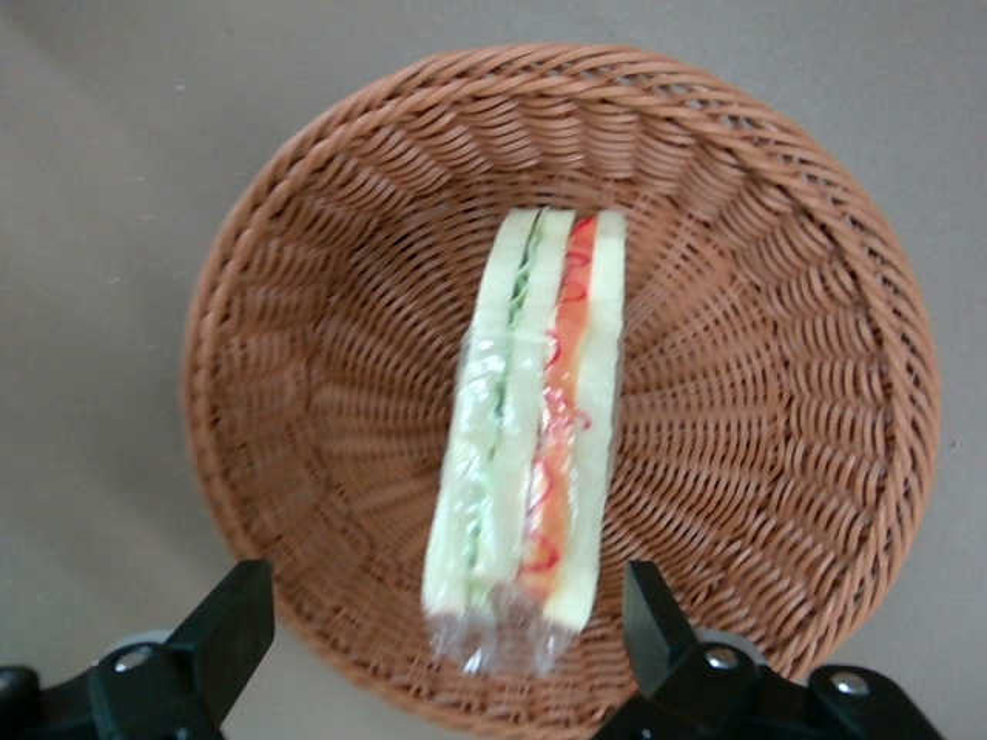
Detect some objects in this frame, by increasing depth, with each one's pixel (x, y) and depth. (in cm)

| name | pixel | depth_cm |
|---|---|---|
| wrapped sandwich | [511, 571] | 16.8 |
| brown wicker basket | [779, 400] | 26.0 |

